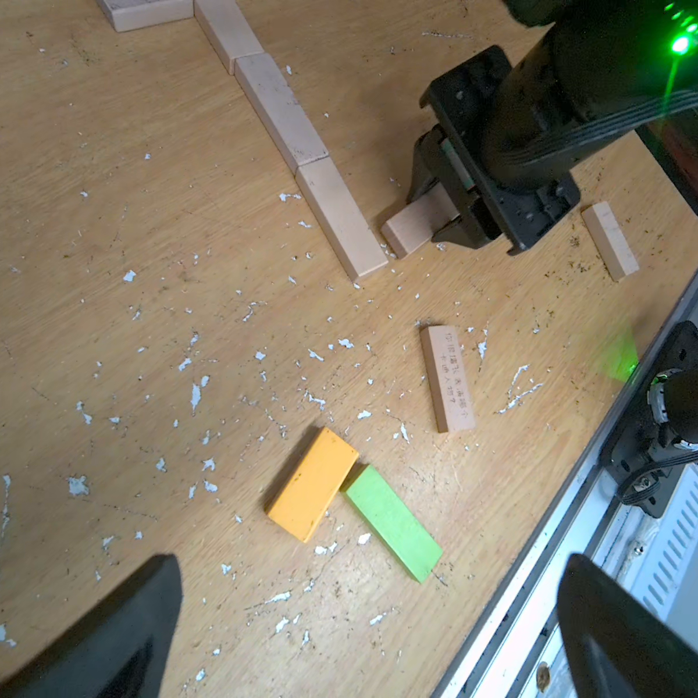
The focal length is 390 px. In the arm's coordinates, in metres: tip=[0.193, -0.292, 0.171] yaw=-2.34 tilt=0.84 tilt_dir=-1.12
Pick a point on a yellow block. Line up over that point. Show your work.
Yellow block: pixel (298, 507)
Spot straight below the gripper: (270, 522)
Error right in the image ≈ 0.016 m
Error up in the image ≈ 0.008 m
Image right, in the arm's axes = (cos(yaw), sin(yaw)) = (cos(-2.34), sin(-2.34)) = (-0.696, -0.718)
Image up, in the arm's axes = (-sin(yaw), cos(yaw)) = (0.718, -0.696)
Move = error right × image right + error up × image up = 0.016 × (-0.696, -0.718) + 0.008 × (0.718, -0.696) = (-0.005, -0.017) m
Target = tip + move = (0.193, -0.292) + (-0.005, -0.017) = (0.188, -0.309) m
Length of the move = √((-0.005)² + (-0.017)²) = 0.018 m
Lined up to begin with (within 0.02 m)? 0.018 < 0.02, so yes
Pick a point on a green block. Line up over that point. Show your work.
Green block: pixel (395, 524)
Spot straight below the gripper: (270, 522)
Error right in the image ≈ 0.080 m
Error up in the image ≈ -0.003 m
Image right, in the arm's axes = (cos(yaw), sin(yaw)) = (cos(-2.34), sin(-2.34)) = (-0.696, -0.718)
Image up, in the arm's axes = (-sin(yaw), cos(yaw)) = (0.718, -0.696)
Move = error right × image right + error up × image up = 0.080 × (-0.696, -0.718) + (-0.003) × (0.718, -0.696) = (-0.058, -0.055) m
Target = tip + move = (0.193, -0.292) + (-0.058, -0.055) = (0.135, -0.347) m
Length of the move = √((-0.058)² + (-0.055)²) = 0.080 m
Lined up to begin with (within 0.02 m)? 0.080 ≥ 0.02, so no
